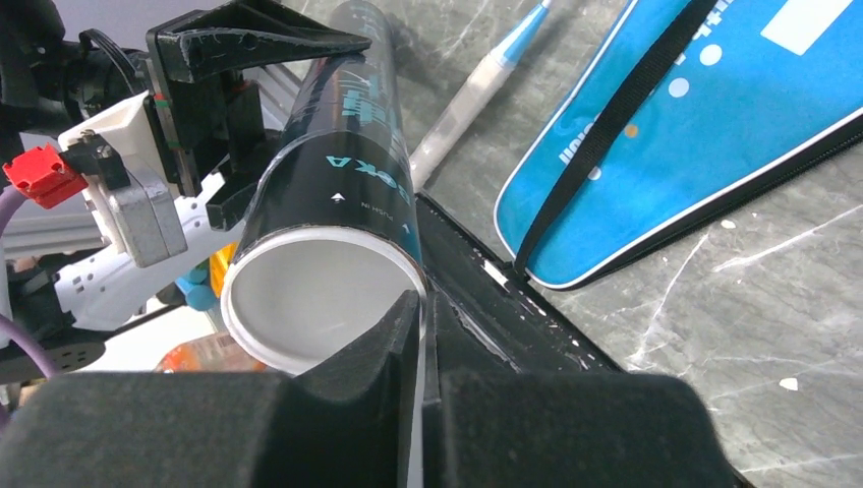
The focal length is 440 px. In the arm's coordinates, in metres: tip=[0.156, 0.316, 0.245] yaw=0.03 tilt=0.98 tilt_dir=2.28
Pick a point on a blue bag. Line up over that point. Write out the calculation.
Blue bag: at (750, 112)
Going straight down, the gripper lands at: (649, 231)
Gap right in the picture ~ 0.051 m
Gap up in the picture ~ 0.075 m
Picture right, in the arm's axes = (cos(yaw), sin(yaw)) = (cos(0.03), sin(0.03)) = (1.000, 0.030)
Picture up, in the arm's axes = (-sin(yaw), cos(yaw)) = (-0.030, 1.000)
Move = gap right * picture right + gap up * picture up = 0.051 * (1.000, 0.030) + 0.075 * (-0.030, 1.000) = (0.049, 0.077) m
Goal = tip + move = (0.156, 0.316) + (0.049, 0.077) = (0.205, 0.393) m
Distance to move = sqrt(0.049**2 + 0.077**2) = 0.091 m
Already lined up (within 0.02 m)? 0.091 >= 0.02, so no
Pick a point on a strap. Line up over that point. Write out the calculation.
Strap: at (660, 56)
Going straight down, the gripper lands at: (649, 231)
Gap right in the picture ~ 0.000 m
Gap up in the picture ~ 0.114 m
Picture right, in the arm's axes = (cos(yaw), sin(yaw)) = (cos(0.03), sin(0.03)) = (1.000, 0.030)
Picture up, in the arm's axes = (-sin(yaw), cos(yaw)) = (-0.030, 1.000)
Move = gap right * picture right + gap up * picture up = 0.000 * (1.000, 0.030) + 0.114 * (-0.030, 1.000) = (-0.003, 0.114) m
Goal = tip + move = (0.156, 0.316) + (-0.003, 0.114) = (0.153, 0.430) m
Distance to move = sqrt((-0.003)**2 + 0.114**2) = 0.114 m
Already lined up (within 0.02 m)? 0.114 >= 0.02, so no
